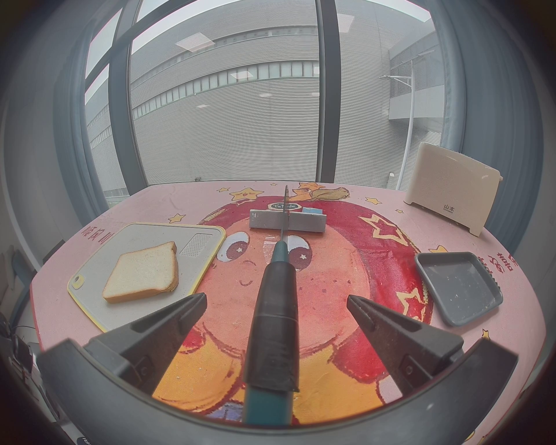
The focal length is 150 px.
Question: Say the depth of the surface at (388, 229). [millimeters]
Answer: 216 millimeters

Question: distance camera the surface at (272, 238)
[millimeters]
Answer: 204 millimeters

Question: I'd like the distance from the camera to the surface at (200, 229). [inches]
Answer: 8.6 inches

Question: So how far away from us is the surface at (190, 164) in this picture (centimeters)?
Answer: 89.6 centimeters

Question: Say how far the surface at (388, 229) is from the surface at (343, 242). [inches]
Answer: 3.9 inches

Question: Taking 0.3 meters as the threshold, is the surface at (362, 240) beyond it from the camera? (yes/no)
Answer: No

